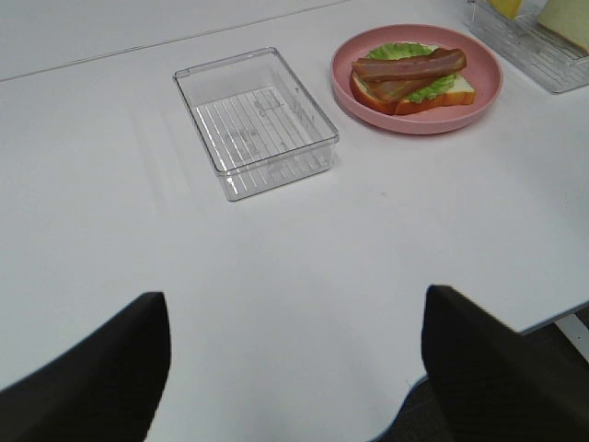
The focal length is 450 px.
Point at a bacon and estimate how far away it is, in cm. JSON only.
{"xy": [444, 62], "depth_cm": 55.4}
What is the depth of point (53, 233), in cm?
45.5
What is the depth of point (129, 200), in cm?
48.0
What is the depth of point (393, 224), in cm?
45.0
